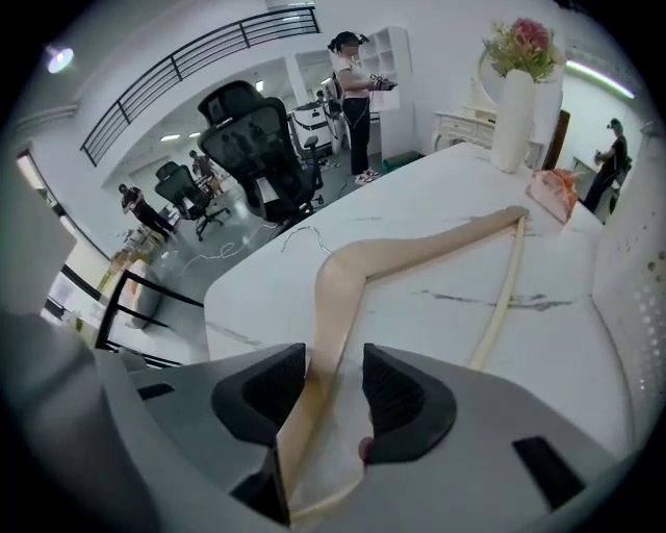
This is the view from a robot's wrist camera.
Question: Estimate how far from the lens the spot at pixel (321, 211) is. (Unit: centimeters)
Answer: 21.5 cm

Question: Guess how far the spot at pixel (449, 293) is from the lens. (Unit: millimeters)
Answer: 111 mm

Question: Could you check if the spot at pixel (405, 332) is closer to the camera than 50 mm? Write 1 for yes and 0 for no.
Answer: 0

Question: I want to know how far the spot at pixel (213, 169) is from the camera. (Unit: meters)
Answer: 2.611 m

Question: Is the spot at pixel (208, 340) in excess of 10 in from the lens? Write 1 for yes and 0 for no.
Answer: 0

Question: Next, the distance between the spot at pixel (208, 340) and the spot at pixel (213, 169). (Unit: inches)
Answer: 164.5 in

